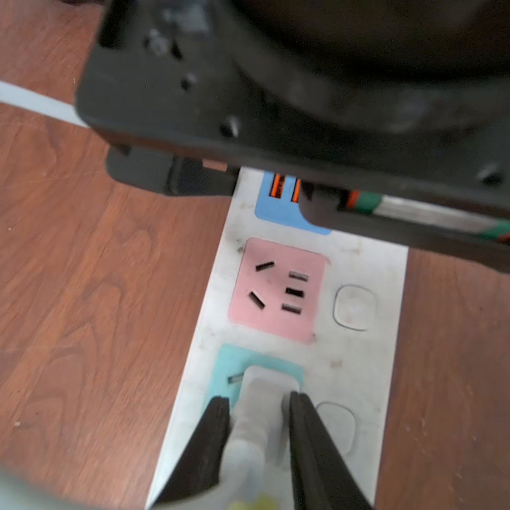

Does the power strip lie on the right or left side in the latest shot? right
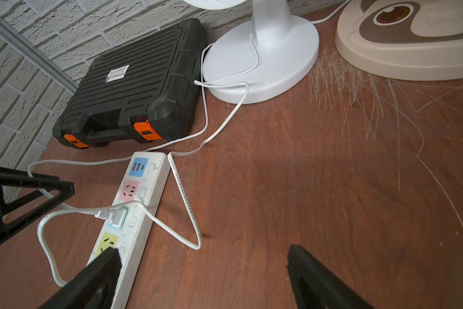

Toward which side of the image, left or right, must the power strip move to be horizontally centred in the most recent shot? right
